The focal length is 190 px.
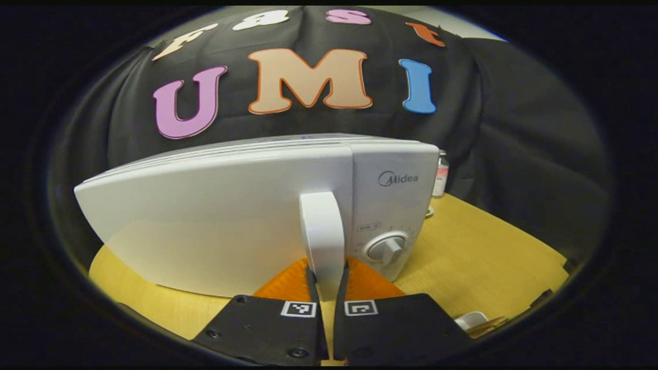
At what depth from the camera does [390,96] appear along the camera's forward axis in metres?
0.487

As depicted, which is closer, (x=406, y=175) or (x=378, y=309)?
(x=378, y=309)

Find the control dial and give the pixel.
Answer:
(386, 248)

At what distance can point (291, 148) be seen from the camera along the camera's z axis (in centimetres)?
11.0

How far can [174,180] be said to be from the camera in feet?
0.323

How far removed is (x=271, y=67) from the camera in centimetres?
43.2

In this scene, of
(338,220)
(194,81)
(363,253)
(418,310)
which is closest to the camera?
(418,310)

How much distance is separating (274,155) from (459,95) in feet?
2.243

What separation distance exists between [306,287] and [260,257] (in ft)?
0.204

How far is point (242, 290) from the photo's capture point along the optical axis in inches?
6.19

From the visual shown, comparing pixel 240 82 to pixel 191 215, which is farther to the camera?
pixel 240 82

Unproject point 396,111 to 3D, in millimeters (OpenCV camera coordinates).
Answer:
(198, -250, 493)

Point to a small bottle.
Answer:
(440, 174)

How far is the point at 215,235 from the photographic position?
12.2cm

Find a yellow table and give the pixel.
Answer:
(482, 251)

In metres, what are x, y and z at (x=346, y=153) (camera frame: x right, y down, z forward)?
(0.010, -0.022, 0.112)

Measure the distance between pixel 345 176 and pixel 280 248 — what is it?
0.080 m

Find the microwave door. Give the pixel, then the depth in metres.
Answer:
(211, 227), 0.118 metres

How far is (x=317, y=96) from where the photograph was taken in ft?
1.578

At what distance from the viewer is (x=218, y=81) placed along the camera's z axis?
1.332 feet

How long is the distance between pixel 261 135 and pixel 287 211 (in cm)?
45.9
